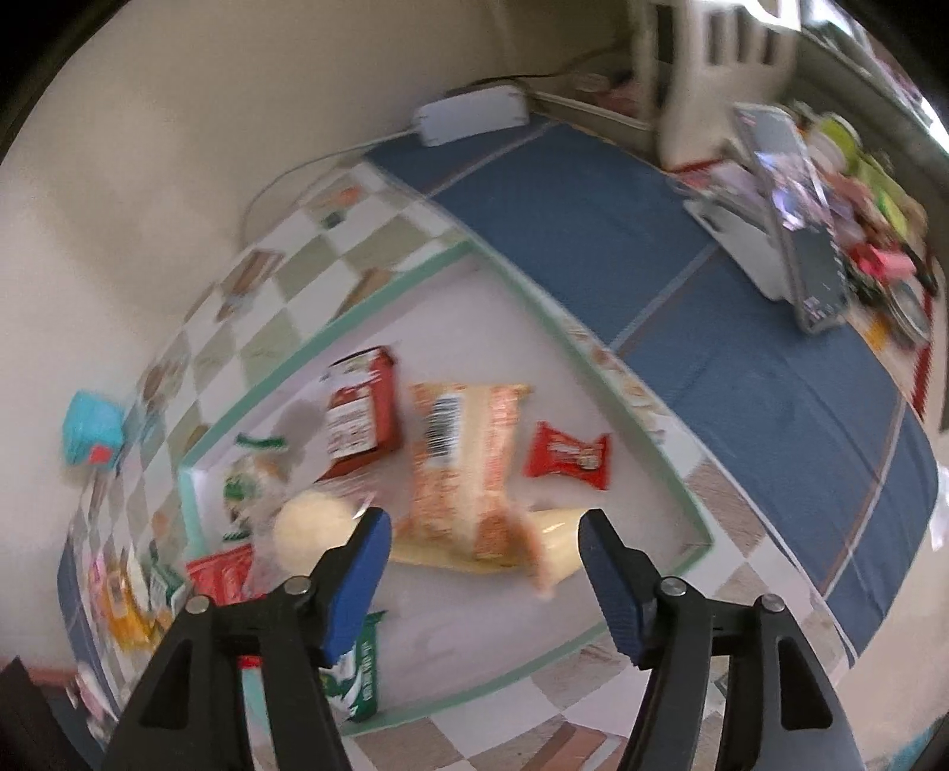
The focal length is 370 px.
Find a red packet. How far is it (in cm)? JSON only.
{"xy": [555, 454], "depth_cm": 18.0}
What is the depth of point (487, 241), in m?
0.256
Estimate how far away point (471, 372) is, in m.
0.220
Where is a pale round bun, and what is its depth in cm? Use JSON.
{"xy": [314, 523], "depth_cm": 16.8}
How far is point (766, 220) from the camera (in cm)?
17.7
